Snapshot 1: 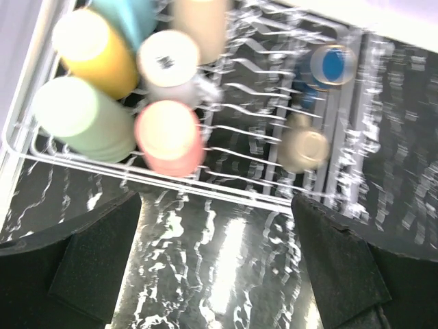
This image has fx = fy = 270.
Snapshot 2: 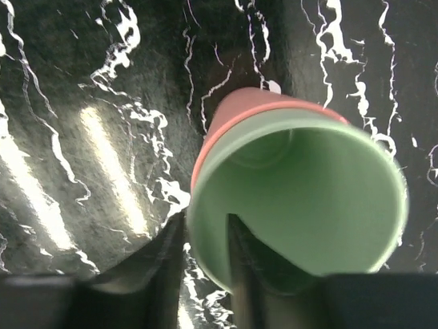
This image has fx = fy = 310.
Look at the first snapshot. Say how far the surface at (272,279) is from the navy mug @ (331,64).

32.3 centimetres.

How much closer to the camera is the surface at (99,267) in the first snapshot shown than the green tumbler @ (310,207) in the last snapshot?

8.7 centimetres.

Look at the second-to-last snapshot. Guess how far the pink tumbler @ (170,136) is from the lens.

25.5 centimetres.

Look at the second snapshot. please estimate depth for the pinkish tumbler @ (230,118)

14.5 centimetres.

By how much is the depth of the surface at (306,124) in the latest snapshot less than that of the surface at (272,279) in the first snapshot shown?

30.1 centimetres.

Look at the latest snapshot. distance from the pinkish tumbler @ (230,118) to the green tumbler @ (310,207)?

8.0 centimetres.

